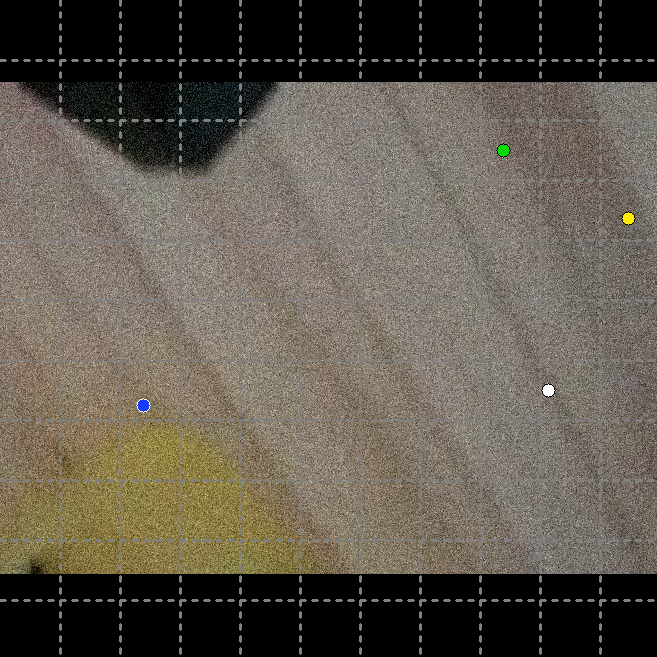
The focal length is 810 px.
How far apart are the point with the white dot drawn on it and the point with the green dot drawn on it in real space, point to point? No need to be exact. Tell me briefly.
Around 3 in, point to point.
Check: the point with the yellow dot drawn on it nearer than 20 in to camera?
Yes.
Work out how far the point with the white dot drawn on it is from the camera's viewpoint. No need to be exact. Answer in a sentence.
I'd estimate 11 in.
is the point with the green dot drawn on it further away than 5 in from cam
Yes.
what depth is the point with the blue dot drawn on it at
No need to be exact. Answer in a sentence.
I'd say 11 in.
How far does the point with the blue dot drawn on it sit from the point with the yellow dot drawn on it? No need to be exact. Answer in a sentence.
My estimate is 7 in.
